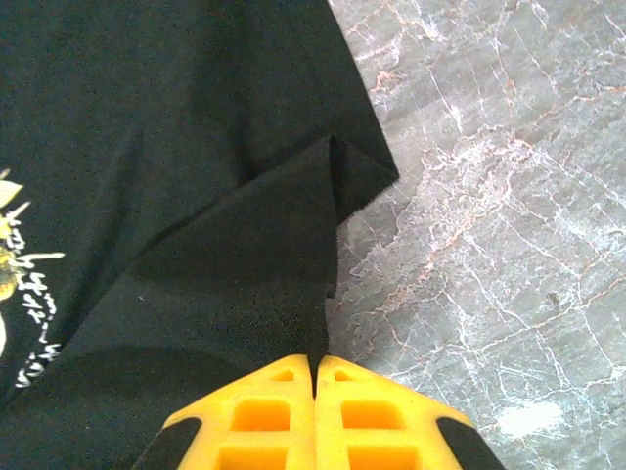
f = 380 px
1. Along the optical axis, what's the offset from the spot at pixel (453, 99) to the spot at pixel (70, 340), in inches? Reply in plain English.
That's about 1.2 inches.
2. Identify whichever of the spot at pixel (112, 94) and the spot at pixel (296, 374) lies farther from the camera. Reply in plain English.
The spot at pixel (112, 94), I'd say.
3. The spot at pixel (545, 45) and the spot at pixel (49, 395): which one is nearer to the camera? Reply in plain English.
The spot at pixel (545, 45) sits closer.
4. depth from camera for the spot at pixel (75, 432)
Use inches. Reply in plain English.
The spot at pixel (75, 432) sits about 7.8 inches away.
